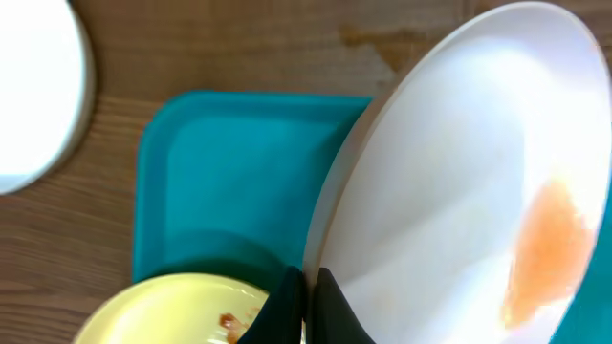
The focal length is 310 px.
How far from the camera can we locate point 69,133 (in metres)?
0.23

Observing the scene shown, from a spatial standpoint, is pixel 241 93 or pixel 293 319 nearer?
pixel 293 319

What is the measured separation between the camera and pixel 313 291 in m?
0.08

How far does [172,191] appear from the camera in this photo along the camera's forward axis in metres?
0.23

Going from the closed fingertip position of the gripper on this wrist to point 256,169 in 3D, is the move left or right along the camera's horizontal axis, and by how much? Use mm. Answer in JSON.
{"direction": "left", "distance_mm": 35}

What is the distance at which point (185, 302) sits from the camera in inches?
8.39

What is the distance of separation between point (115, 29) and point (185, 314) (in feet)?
0.73

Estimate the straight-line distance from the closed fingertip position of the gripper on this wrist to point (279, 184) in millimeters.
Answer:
130

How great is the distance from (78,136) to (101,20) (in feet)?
0.30

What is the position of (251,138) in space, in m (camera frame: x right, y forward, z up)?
(-0.040, 0.223, 0.025)

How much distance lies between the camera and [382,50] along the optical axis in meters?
0.21

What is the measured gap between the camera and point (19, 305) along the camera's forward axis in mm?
258

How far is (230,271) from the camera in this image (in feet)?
0.74

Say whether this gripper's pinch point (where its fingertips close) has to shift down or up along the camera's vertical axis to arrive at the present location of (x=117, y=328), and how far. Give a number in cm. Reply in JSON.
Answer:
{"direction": "down", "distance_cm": 7.2}

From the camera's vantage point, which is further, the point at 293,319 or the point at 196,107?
the point at 196,107

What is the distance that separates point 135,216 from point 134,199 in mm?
24

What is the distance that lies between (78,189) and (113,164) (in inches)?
1.47

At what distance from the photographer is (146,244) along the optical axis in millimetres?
226

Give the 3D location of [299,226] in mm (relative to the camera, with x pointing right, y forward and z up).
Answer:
(-5, 221, -38)

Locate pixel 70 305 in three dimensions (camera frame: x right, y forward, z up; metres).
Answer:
(-0.194, 0.251, -0.108)

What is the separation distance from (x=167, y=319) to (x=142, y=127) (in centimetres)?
14.2

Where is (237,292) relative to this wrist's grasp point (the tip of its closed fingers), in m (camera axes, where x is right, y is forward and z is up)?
(-0.046, 0.114, -0.047)

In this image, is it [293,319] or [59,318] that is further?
[59,318]

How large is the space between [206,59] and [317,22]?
8.6 centimetres

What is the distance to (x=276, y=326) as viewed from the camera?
0.06 meters
